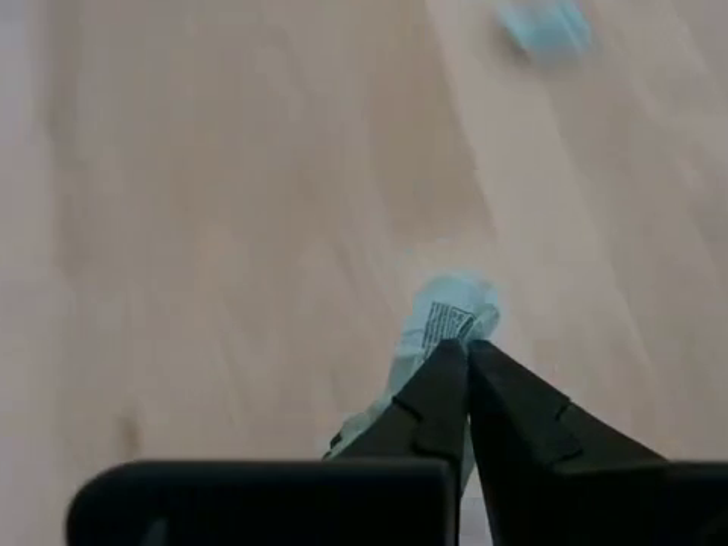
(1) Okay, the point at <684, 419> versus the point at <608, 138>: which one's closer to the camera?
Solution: The point at <684, 419>
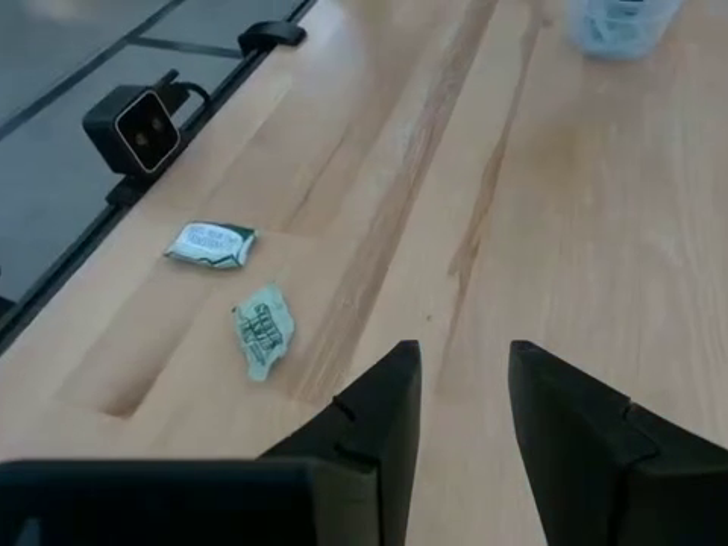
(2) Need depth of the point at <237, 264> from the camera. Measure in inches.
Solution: 11.8 inches
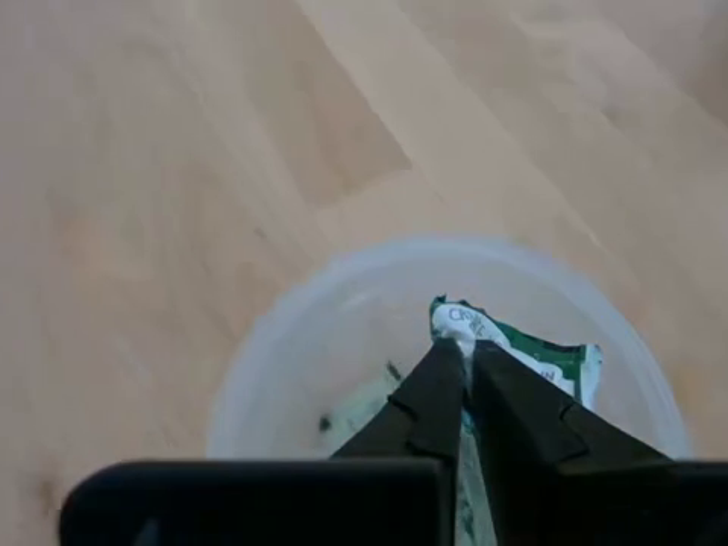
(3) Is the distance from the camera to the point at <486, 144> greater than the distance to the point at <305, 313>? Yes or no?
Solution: Yes
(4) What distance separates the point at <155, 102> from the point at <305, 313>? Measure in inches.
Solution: 5.3 inches
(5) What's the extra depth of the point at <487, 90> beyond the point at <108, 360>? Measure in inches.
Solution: 2.1 inches
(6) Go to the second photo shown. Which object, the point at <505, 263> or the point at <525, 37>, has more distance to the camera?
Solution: The point at <525, 37>
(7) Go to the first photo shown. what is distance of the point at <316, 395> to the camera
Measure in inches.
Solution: 7.8 inches
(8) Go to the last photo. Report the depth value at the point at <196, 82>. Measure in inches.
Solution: 9.7 inches
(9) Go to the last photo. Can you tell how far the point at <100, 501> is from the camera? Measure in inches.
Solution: 1.5 inches
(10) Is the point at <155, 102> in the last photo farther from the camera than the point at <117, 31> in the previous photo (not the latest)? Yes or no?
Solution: No
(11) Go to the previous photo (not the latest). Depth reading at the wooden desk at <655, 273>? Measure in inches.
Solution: 10.4 inches
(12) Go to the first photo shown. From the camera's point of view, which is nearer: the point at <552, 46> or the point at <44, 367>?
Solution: The point at <44, 367>
